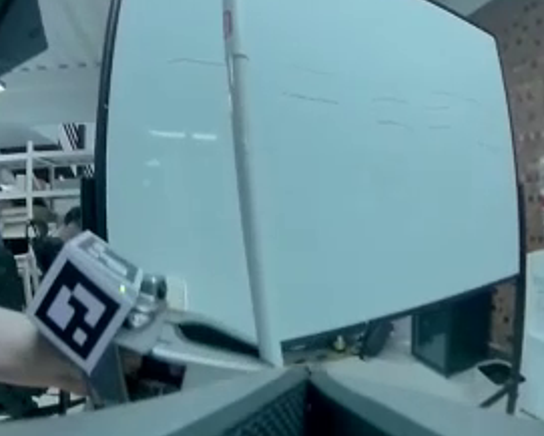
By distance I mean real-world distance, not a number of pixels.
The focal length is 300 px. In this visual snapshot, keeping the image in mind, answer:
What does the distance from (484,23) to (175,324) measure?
245.0 cm

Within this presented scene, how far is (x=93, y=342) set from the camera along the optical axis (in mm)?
192

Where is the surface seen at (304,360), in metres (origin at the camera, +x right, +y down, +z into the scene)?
(0.218, 1.040, 2.087)

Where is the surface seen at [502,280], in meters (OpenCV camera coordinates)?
(0.730, 0.204, 0.798)

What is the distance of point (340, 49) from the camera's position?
614mm

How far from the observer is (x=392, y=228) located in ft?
2.113

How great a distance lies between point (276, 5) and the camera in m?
0.566

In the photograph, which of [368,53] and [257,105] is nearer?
[257,105]

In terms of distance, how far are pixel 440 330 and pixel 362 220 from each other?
1.536m

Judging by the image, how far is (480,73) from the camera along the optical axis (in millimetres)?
793

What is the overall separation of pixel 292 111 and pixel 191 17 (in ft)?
0.871

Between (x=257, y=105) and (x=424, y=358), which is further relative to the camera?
(x=424, y=358)

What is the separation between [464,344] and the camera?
1.625m

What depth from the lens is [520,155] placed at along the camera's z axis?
144.8cm

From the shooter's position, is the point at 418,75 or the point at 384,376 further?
the point at 384,376

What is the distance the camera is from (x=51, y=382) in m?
0.217

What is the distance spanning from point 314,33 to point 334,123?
0.210 metres

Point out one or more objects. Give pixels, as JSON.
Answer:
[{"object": "pole", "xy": [243, 167]}]
